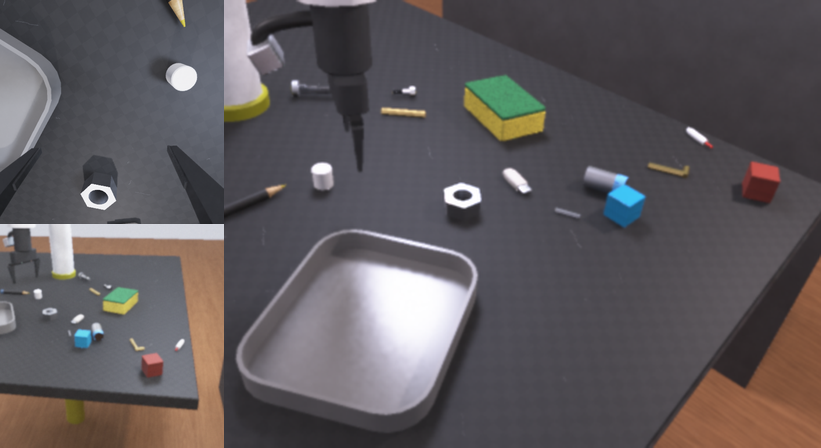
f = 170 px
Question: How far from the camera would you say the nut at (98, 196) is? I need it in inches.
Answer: 8.9 inches

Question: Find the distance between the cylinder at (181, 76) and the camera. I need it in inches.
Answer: 5.7 inches

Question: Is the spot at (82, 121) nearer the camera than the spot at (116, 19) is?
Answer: no

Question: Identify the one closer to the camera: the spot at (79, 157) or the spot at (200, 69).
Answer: the spot at (200, 69)

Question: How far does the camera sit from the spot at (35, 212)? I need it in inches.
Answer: 10.2 inches

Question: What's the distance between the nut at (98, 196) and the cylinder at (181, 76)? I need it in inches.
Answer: 7.1 inches

